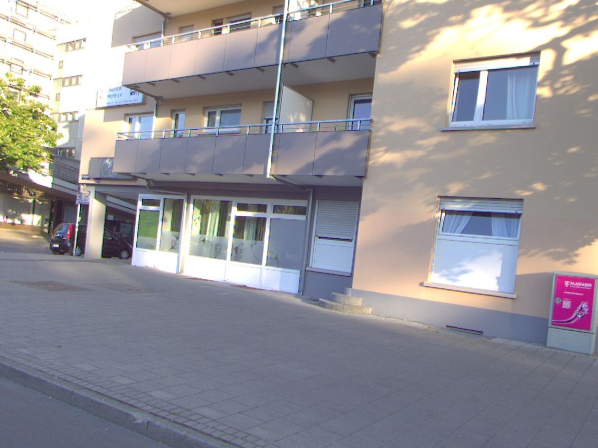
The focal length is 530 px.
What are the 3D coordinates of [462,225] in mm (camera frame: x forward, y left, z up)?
(10970, -3451, -27)

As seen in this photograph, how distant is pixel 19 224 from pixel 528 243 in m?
49.0

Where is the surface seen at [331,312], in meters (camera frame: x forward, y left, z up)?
(11.40, -0.72, -1.86)

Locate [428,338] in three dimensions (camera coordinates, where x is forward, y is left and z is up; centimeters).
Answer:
(920, -231, -197)

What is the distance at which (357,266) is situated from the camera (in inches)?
474

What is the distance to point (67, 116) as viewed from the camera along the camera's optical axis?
184 ft

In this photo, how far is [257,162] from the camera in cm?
1398

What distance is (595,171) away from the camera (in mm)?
9319

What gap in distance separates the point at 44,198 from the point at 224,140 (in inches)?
1567

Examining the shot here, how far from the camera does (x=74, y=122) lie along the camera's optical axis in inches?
2160

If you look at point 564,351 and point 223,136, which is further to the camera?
point 223,136

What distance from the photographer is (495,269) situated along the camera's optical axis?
1031 centimetres

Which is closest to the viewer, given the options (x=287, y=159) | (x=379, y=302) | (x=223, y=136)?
(x=379, y=302)

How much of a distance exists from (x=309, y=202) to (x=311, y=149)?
2188mm

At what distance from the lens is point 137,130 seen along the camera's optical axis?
20013mm

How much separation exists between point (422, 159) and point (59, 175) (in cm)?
4050

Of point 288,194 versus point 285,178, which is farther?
point 288,194

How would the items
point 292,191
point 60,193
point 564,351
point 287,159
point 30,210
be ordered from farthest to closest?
point 30,210, point 60,193, point 292,191, point 287,159, point 564,351

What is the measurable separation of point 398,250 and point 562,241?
3320mm

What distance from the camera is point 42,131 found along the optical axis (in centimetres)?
3328

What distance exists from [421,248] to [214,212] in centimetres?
872

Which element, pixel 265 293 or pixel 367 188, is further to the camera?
pixel 265 293

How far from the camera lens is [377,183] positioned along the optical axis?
11969mm
